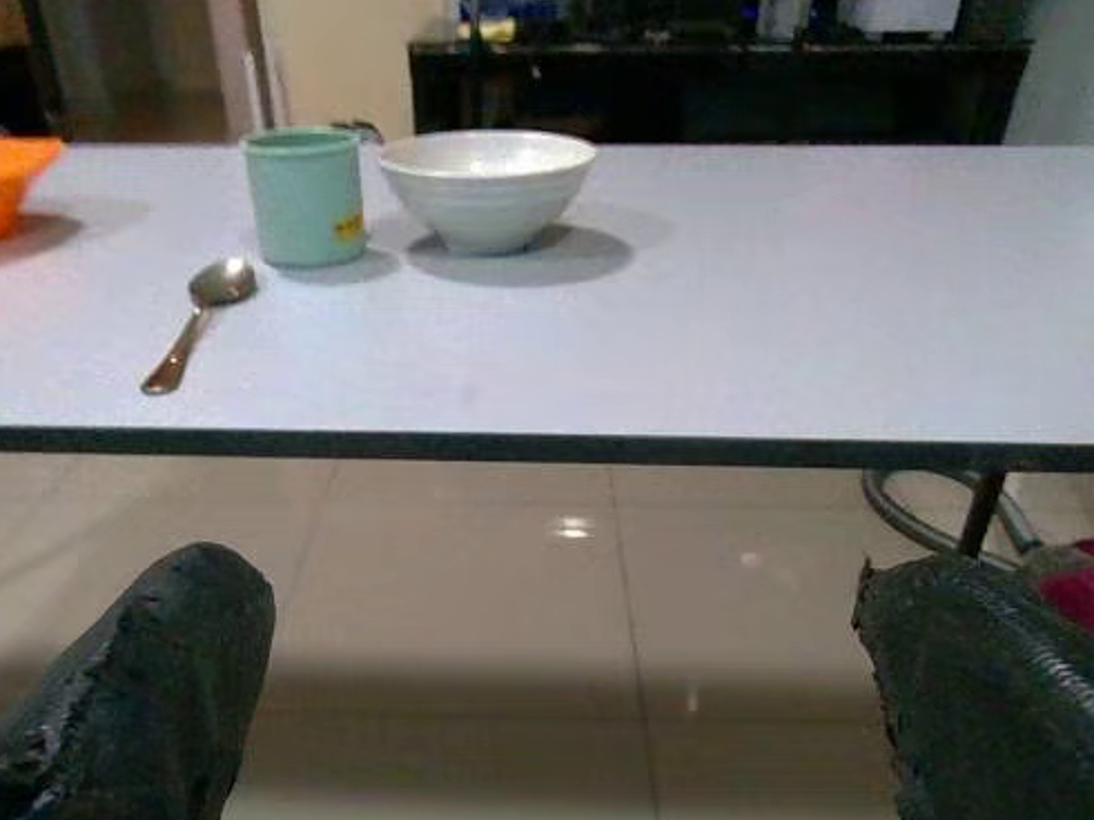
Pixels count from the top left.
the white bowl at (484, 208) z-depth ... 21 inches
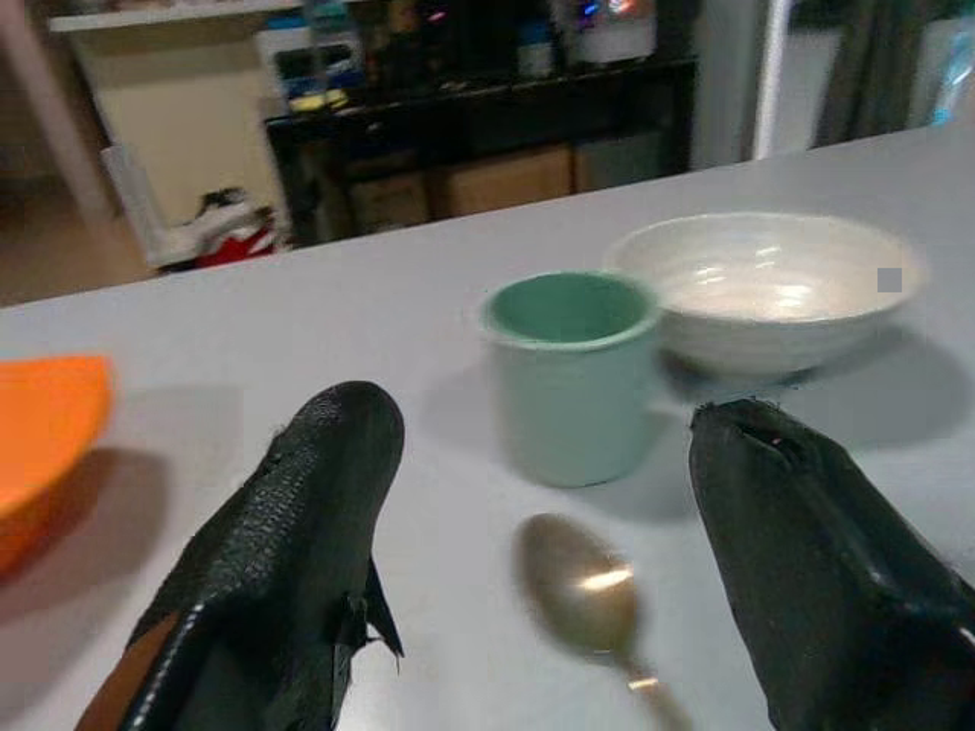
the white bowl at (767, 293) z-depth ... 15 inches
